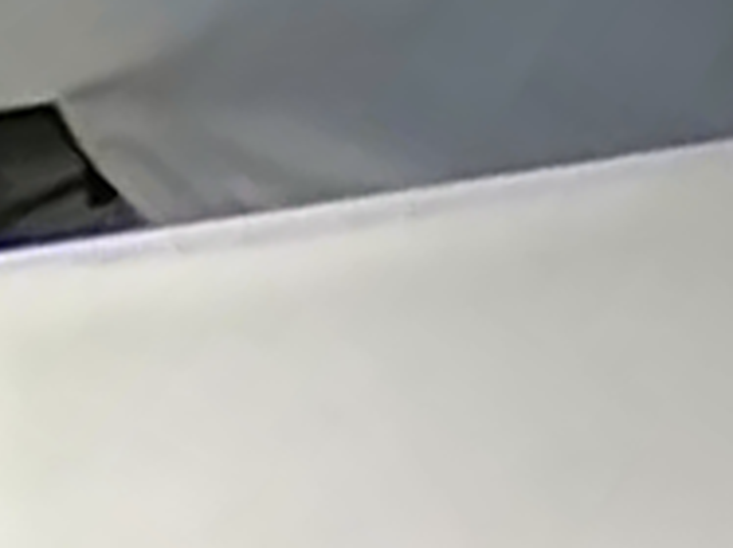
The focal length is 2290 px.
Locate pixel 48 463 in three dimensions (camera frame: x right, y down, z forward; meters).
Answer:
(-0.081, 0.048, 0.583)

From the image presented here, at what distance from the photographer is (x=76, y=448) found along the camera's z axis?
0.589 meters

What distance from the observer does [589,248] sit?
2.109 feet

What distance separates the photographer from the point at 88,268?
0.665 meters

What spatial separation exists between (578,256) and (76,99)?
1.042 feet

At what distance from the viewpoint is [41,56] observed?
2.850ft

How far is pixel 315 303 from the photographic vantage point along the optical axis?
2.095 ft

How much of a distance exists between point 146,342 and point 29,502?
0.260 ft

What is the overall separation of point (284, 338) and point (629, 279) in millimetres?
96

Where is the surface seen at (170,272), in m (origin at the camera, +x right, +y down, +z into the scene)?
(-0.056, 0.000, 0.662)

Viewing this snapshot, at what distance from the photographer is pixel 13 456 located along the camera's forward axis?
0.583 meters

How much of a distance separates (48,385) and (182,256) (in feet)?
0.233

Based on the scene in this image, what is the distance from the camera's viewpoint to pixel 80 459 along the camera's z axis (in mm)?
586

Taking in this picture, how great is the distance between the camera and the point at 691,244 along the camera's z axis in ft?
2.074

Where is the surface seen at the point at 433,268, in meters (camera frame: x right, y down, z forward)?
(0.019, -0.002, 0.642)

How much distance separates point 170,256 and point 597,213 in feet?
0.408

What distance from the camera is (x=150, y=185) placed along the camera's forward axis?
95.3cm
